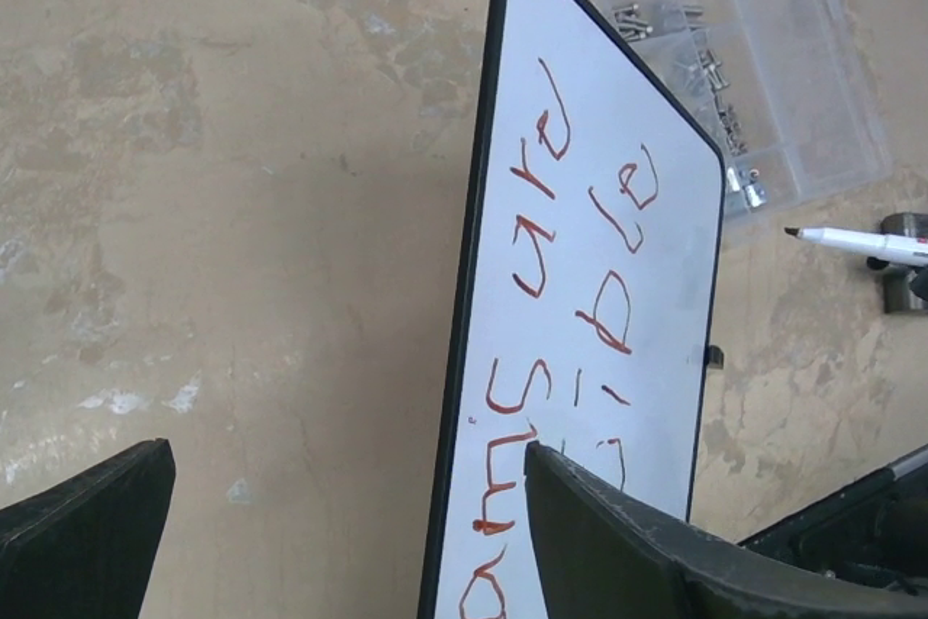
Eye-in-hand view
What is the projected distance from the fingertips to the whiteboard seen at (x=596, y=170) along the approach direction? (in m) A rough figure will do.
For the fingertips to be even with the whiteboard seen at (x=596, y=170), the arm must advance 0.19 meters.

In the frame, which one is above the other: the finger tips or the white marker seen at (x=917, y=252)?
The white marker seen at (x=917, y=252) appears above the finger tips in the frame.

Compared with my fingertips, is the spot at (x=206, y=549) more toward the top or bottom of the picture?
The spot at (x=206, y=549) is nearer the bottom of the picture than the fingertips.

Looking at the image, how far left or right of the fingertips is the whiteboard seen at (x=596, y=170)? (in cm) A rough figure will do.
The lateral shift required before the jaws line up with the whiteboard seen at (x=596, y=170) is 12 centimeters right.

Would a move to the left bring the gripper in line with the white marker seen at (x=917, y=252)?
No

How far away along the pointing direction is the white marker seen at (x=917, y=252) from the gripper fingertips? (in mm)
The fingertips would draw even with the white marker seen at (x=917, y=252) after a forward move of 104 millimeters.

